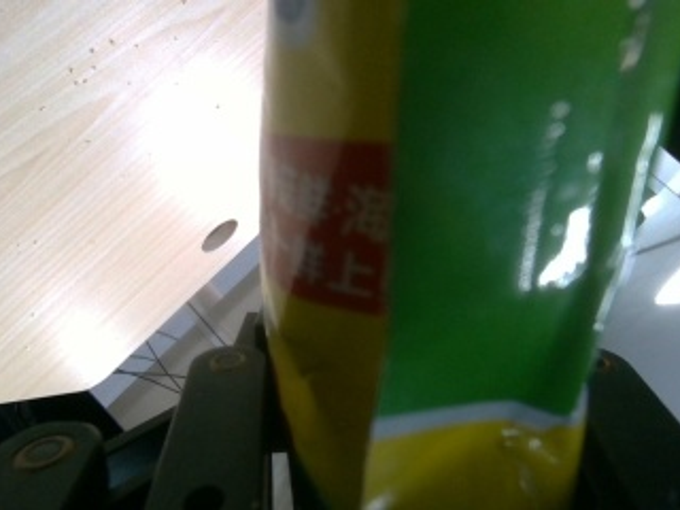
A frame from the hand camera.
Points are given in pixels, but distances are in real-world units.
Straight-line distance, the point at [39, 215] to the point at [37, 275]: 6.9 cm.
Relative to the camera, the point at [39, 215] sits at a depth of 29.3 cm.
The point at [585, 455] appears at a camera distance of 6.5 cm.
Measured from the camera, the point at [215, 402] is 7.0 cm away.
